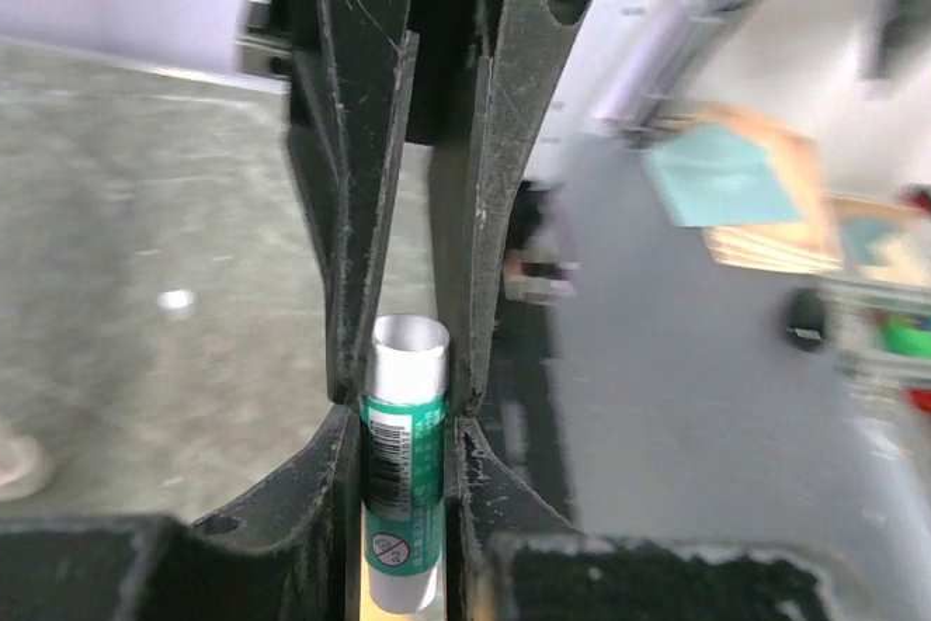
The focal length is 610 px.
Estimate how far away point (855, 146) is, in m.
1.18
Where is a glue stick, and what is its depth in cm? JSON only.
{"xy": [402, 406], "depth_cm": 12.0}
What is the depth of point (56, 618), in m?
0.03
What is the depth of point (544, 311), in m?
0.65
